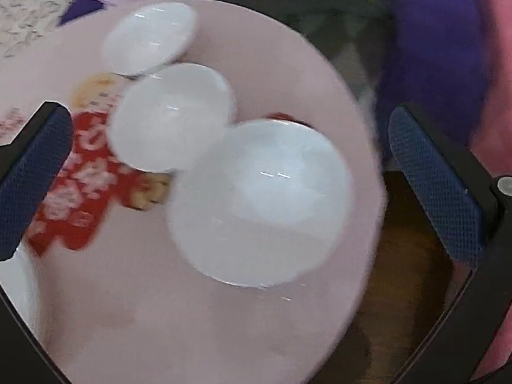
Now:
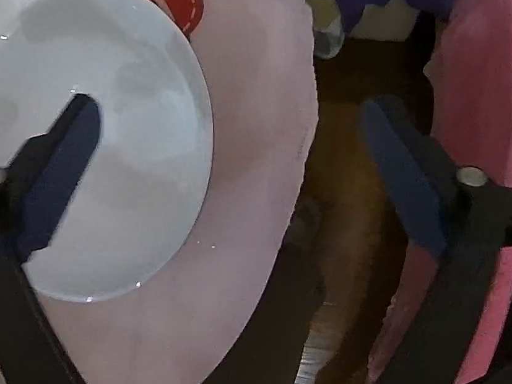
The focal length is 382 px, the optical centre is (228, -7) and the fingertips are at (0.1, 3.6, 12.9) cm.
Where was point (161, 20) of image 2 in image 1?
[318, 138]
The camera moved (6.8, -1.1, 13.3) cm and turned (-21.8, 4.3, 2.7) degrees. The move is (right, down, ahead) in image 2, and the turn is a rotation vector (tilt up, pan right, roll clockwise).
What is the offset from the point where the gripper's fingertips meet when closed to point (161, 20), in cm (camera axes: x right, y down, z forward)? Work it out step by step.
Match in image 1: (318, 138)
Lens distortion: too large to triangulate
Depth by eye ≈ 13.2 cm
Right of the camera = (x - centre x) × depth / focal length = (161 - 228) × 13.2 / 382 = -2.3 cm
Down from the camera = (y - centre y) × depth / focal length = (20 - (-7)) × 13.2 / 382 = 0.9 cm
Offset = (right, down, depth) - fingertips = (-2.3, 0.9, 13.2) - (0.1, 3.6, 12.9) = (-2.4, -2.7, 0.3) cm
Between the fingers? no
